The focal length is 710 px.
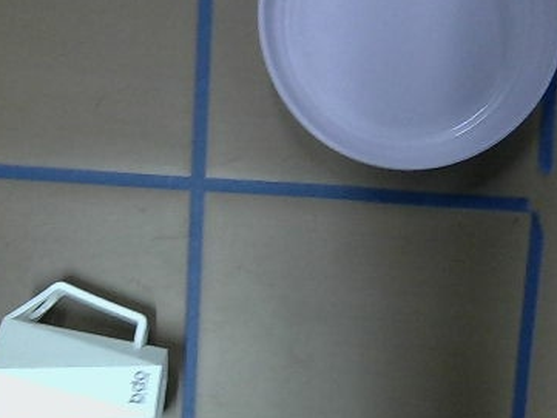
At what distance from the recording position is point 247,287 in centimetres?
50.7

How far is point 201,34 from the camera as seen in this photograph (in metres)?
0.50

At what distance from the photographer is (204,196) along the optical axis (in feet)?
1.66

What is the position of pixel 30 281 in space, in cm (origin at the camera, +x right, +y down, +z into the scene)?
(-17.6, 5.2, 51.2)

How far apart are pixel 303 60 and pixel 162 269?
0.17 m

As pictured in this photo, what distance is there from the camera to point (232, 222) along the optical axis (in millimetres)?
505

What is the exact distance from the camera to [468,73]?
48.9 centimetres

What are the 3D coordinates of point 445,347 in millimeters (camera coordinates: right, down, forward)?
(120, 100, 505)

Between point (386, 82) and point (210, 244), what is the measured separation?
166 millimetres

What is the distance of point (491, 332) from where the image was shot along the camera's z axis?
0.50 meters

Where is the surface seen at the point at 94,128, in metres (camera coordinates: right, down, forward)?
(-0.127, -0.055, 0.505)

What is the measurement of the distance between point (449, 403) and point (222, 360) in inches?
6.63

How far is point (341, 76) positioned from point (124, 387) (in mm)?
251

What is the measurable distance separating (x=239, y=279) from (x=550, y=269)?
8.72 inches

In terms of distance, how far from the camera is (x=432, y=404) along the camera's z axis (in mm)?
508

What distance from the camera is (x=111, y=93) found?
50.3cm

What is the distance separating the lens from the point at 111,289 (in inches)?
20.09

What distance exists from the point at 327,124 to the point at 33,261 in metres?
0.23
